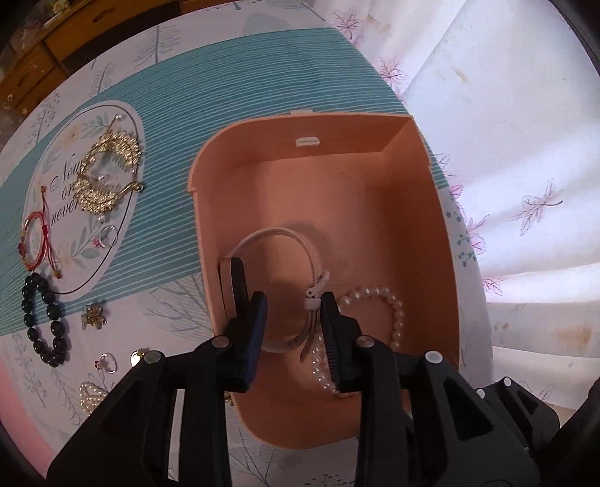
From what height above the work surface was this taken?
The camera is at 142 mm.

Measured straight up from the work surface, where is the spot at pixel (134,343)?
It's 0 mm up.

